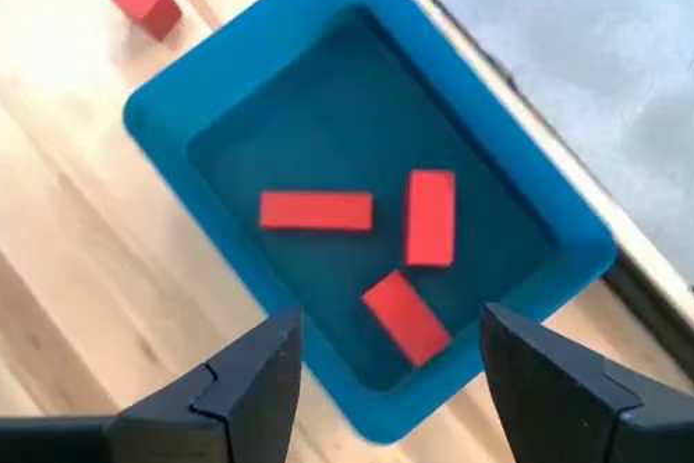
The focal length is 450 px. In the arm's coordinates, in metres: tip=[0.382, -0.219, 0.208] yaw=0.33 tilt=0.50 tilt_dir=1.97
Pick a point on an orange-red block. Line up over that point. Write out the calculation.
Orange-red block: at (293, 209)
Spot straight below the gripper: (378, 314)
Error right in the picture ≈ -0.057 m
Error up in the picture ≈ 0.070 m
Picture right, in the arm's axes = (cos(yaw), sin(yaw)) = (cos(0.33), sin(0.33)) = (0.946, 0.324)
Picture up, in the arm's axes = (-sin(yaw), cos(yaw)) = (-0.324, 0.946)
Move = error right × picture right + error up × picture up = -0.057 × (0.946, 0.324) + 0.070 × (-0.324, 0.946) = (-0.077, 0.048) m
New position = tip + move = (0.382, -0.219) + (-0.077, 0.048) = (0.305, -0.171) m
Distance to move = √((-0.077)² + 0.048²) = 0.091 m
Lined up already (within 0.02 m)? 0.091 ≥ 0.02, so no
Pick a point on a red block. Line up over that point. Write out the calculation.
Red block: at (407, 318)
Spot straight below the gripper: (378, 314)
Error right in the picture ≈ 0.019 m
Error up in the picture ≈ -0.002 m
Picture right, in the arm's axes = (cos(yaw), sin(yaw)) = (cos(0.33), sin(0.33)) = (0.946, 0.324)
Picture up, in the arm's axes = (-sin(yaw), cos(yaw)) = (-0.324, 0.946)
Move = error right × picture right + error up × picture up = 0.019 × (0.946, 0.324) + (-0.002) × (-0.324, 0.946) = (0.019, 0.004) m
New position = tip + move = (0.382, -0.219) + (0.019, 0.004) = (0.401, -0.215) m
Distance to move = √(0.019² + 0.004²) = 0.019 m
Lined up already (within 0.02 m)? 0.019 < 0.02, so yes
